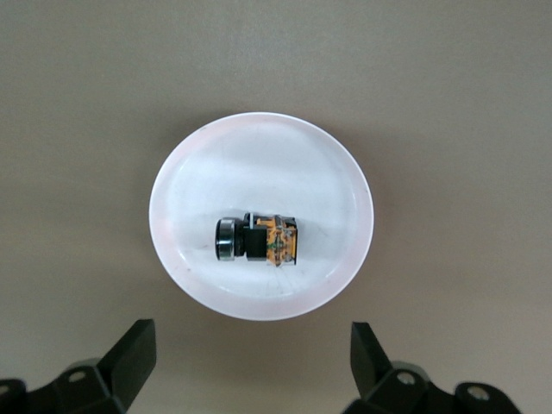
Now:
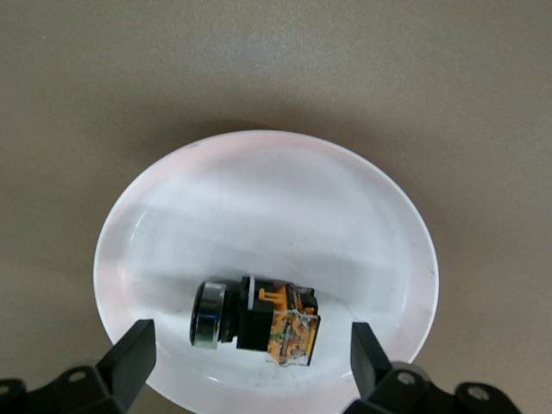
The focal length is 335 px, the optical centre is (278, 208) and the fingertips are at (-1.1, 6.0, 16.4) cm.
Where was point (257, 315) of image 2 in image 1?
[256, 231]
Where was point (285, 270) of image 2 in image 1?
[274, 207]
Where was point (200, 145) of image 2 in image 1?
[208, 127]
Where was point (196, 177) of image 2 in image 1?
[207, 149]
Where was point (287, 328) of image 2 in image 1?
[277, 239]
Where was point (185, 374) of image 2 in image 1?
[215, 290]
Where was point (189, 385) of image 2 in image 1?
[219, 296]
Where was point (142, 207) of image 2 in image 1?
[174, 175]
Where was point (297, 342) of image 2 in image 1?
[285, 249]
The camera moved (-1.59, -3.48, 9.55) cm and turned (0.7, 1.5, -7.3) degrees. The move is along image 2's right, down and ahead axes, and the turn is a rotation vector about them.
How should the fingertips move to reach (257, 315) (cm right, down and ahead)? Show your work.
Same point in image 1: (256, 231)
Lens distortion: small
Corrected for the turn = (256, 231) rotated by (-0.7, -1.5, 7.3) degrees = (244, 232)
Disparity in y = 232 − 315 = -83 px
Pixels from centre = 232 − 208 = 24 px
Depth = (focal length × move down − pixels from centre × move ahead) ÷ disparity = (335 × (-3.48) − 24 × 9.55) ÷ (-83) = (-1165.8 − 229.2) ÷ (-83) = -1395 ÷ (-83) = 16.8 cm
Right of the camera = (x − centre x) × depth ÷ focal length = (257 − 278) × 16.8 ÷ 335 = -1.1 cm
Down from the camera = (y − centre y) × depth ÷ focal length = (315 − 208) × 16.8 ÷ 335 = 5.4 cm
From the fingertips = (right, down, depth) − fingertips = (-1.1, 5.4, 16.8) − (-1.1, 6.0, 16.4) = (0.0, -0.6, 0.4) cm
Between the fingers? maybe
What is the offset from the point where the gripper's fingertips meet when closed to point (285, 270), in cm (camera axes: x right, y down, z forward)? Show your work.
Same point in image 1: (274, 207)
Lens distortion: small
Corrected for the turn = (274, 207) rotated by (-0.7, -1.5, 7.3) degrees = (265, 210)
Disparity in y = 210 − 270 = -60 px
Pixels from centre = 210 − 208 = 2 px
Depth = (focal length × move down − pixels from centre × move ahead) ÷ disparity = (335 × (-3.48) − 2 × 9.55) ÷ (-60) = (-1165.8 − 19.1) ÷ (-60) = -1184.9 ÷ (-60) = 19.7 cm
Right of the camera = (x − centre x) × depth ÷ focal length = (285 − 278) × 19.7 ÷ 335 = 0.4 cm
Down from the camera = (y − centre y) × depth ÷ focal length = (270 − 208) × 19.7 ÷ 335 = 3.6 cm
From the fingertips = (right, down, depth) − fingertips = (0.4, 3.6, 19.7) − (-1.1, 6.0, 16.4) = (1.5, -2.4, 3.3) cm
Between the fingers? no
